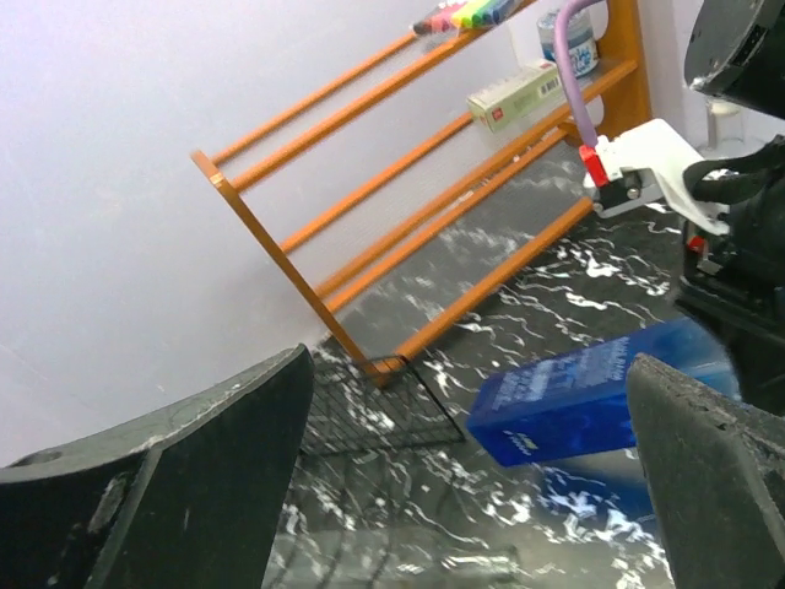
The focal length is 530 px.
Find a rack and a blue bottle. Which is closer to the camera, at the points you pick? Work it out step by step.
Rack: pixel (622, 86), depth ~ 67.4 cm
Blue bottle: pixel (550, 408), depth ~ 37.4 cm
Comparison: 37.4 < 67.4
Closer: blue bottle
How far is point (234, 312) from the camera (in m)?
0.664
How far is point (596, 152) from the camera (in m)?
0.264
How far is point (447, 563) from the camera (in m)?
0.461
